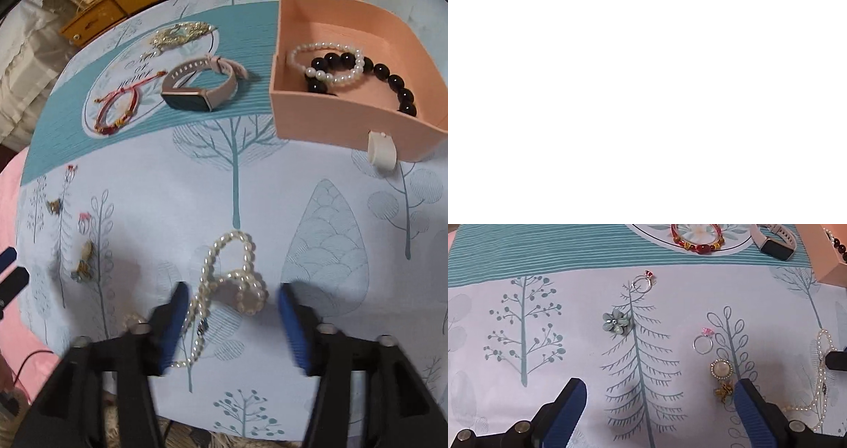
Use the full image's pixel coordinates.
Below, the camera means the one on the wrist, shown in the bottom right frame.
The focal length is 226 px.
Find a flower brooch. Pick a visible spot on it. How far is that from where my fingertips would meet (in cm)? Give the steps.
Where the fingertips would meet: pixel (660, 375), depth ≈ 13.1 cm
Flower brooch: pixel (615, 321), depth ≈ 19.0 cm
Forward = object depth - fingertip depth = 19.0 - 13.1 = 5.9 cm
Right of the fingertips ≈ -3.9 cm
Down from the fingertips ≈ -3.1 cm
Distance = √(forward² + right² + down²) = √(5.9² + (-3.9)² + (-3.1)²) = 7.7 cm
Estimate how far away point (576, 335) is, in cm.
18.0
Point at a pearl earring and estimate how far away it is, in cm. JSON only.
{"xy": [721, 375], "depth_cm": 18.4}
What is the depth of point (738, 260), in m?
0.236
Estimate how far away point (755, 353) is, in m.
0.197
